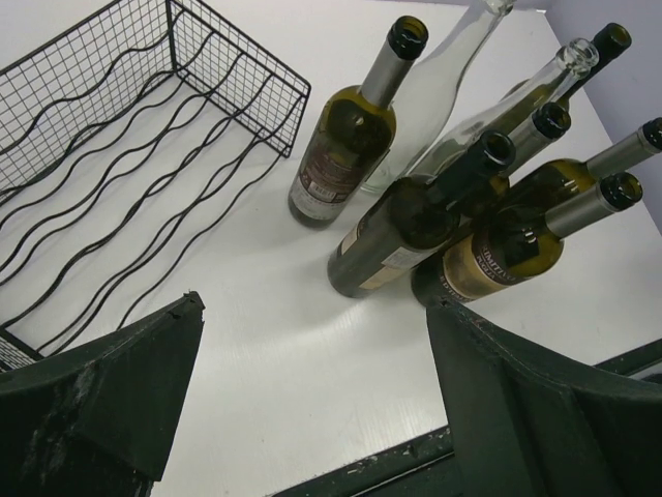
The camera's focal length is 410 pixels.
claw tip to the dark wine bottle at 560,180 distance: 14.7 inches
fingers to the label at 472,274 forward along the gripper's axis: 7.0 inches
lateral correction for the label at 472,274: right by 6.1 inches
